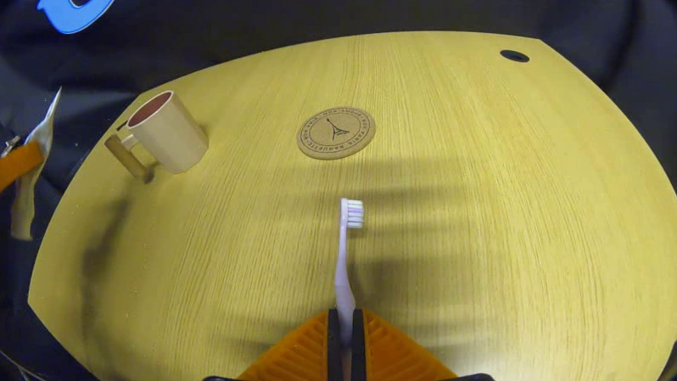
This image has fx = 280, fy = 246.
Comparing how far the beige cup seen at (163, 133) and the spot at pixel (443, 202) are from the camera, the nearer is the spot at pixel (443, 202).
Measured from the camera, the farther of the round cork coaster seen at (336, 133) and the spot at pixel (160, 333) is the round cork coaster seen at (336, 133).
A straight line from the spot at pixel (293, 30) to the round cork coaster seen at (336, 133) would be 35 cm long.
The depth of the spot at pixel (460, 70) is 35 cm.
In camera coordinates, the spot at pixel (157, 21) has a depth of 38 cm.
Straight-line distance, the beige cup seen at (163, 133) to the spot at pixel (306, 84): 23 cm.
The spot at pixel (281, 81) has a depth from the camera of 42 cm.
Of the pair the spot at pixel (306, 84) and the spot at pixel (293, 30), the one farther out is the spot at pixel (293, 30).
